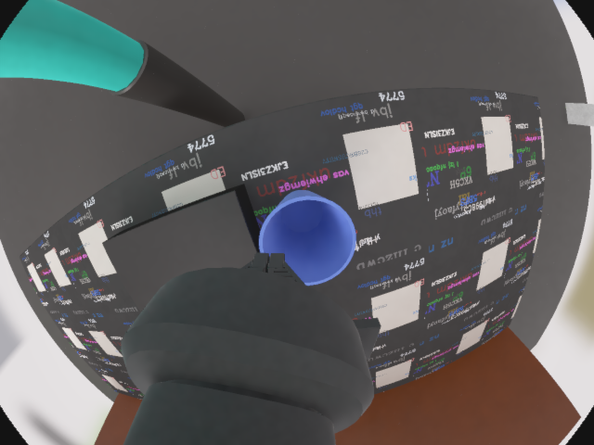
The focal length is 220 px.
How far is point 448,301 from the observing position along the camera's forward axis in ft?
1.138

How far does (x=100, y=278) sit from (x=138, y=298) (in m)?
0.167

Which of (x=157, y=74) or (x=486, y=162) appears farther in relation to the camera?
(x=486, y=162)

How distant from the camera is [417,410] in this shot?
36.8 centimetres

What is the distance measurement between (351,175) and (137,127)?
111.1cm

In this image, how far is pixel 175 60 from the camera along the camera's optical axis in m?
0.721

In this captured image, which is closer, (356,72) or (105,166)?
(356,72)

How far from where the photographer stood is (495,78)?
73.7cm

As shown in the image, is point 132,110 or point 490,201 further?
point 132,110

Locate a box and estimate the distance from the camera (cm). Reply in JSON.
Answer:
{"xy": [185, 242], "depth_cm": 23.2}

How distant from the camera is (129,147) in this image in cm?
84.2

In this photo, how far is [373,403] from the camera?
0.442 m

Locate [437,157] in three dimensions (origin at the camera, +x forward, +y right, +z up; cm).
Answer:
(25.8, 20.3, 9.4)

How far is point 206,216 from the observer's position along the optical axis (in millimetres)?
223

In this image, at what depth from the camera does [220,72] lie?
76.6 centimetres

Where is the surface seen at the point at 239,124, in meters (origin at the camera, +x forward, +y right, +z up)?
(0.240, -0.070, 0.119)

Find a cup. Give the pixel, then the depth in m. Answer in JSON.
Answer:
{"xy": [310, 235], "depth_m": 0.270}

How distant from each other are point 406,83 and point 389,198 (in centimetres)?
91.1

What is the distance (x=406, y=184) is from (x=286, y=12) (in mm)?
1030
